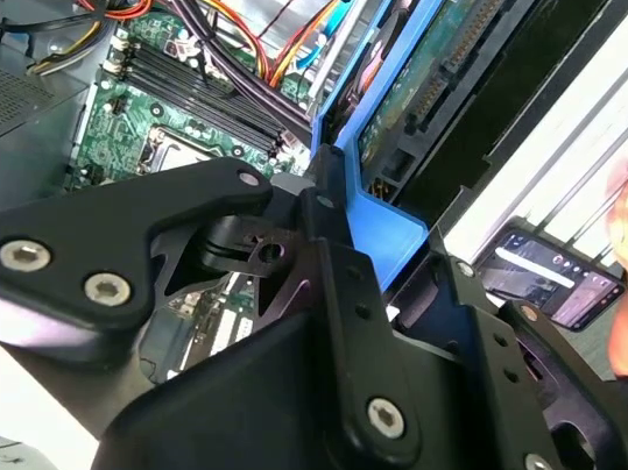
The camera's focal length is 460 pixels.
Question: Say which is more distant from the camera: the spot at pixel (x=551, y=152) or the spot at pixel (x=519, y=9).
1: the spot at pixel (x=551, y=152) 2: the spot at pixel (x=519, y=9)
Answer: 1

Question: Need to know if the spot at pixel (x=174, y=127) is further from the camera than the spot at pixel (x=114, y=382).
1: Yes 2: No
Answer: 1

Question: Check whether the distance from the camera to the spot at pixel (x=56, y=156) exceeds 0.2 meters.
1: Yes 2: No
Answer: 1

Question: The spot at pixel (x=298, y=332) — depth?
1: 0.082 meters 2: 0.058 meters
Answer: 1

